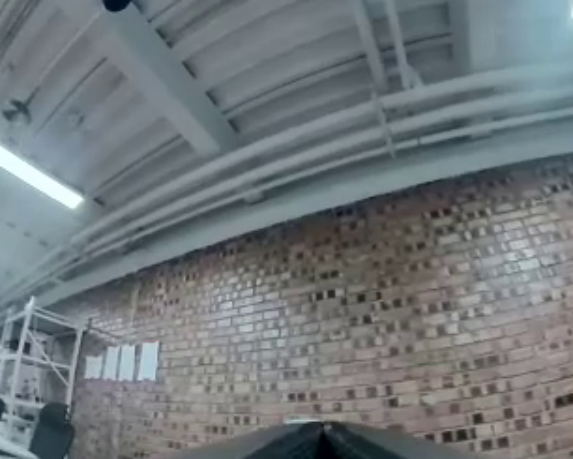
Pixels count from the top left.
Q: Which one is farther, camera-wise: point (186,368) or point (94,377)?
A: Point (94,377).
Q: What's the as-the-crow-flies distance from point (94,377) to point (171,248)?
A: 1.4 meters.
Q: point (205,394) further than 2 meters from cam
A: No.
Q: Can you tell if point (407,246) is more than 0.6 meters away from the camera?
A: Yes.
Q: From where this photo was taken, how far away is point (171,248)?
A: 2.4 meters.
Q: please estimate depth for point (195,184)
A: 2.2 meters.
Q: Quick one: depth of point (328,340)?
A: 1.4 meters.
